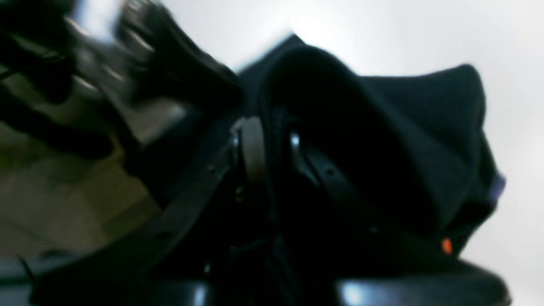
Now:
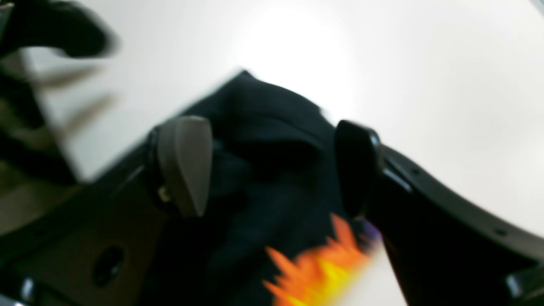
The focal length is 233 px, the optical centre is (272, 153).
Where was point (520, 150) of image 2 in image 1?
out of view
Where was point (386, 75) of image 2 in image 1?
[440, 53]
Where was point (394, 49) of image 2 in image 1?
[448, 26]
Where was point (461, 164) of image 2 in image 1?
[514, 146]
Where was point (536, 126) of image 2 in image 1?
out of view
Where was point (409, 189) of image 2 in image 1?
on the gripper
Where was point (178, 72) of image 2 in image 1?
[228, 43]
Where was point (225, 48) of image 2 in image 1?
[274, 19]
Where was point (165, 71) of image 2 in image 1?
[215, 41]
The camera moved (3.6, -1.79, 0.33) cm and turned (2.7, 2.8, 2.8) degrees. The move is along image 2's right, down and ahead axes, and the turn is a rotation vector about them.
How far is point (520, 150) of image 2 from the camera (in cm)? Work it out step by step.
Same point in image 1: out of view, so can't triangulate
Depth by eye ≈ 24.2 cm
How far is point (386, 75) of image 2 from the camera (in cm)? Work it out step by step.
Same point in image 1: (440, 53)
Lens distortion: small
Corrected for the turn = (440, 53) rotated by (-2.7, -2.8, -2.8) degrees = (416, 61)
Shift in x = 416 - 386 = 30 px
Pixels from centre = 416 - 272 = 144 px
Depth = (focal length · move right - pixels from centre · move ahead) / shift = (233 · 3.6 - 144 · 0.33) / 30 = (838.8 - 47.52) / 30 = 791.28 / 30 = 26.4 cm
